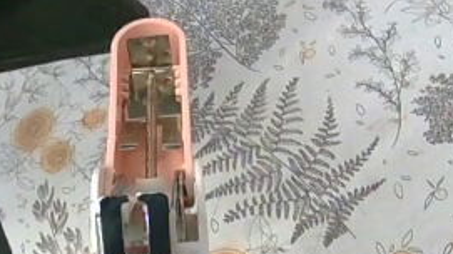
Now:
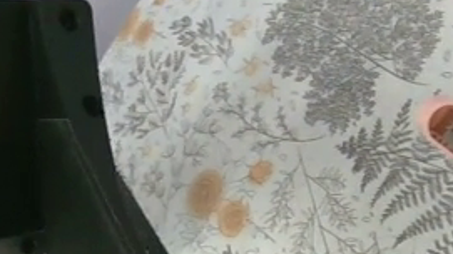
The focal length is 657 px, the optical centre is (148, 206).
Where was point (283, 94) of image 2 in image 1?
hidden
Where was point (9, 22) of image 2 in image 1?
moved
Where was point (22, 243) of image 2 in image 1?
moved
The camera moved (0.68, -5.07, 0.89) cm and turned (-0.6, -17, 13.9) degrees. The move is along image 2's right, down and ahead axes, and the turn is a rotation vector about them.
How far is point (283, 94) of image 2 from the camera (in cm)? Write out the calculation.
Match in image 1: hidden, so can't triangulate
Estimated depth: about 47.3 cm
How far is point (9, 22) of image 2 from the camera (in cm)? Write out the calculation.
Match in image 1: it moved, so can't triangulate
Estimated depth: about 22.3 cm
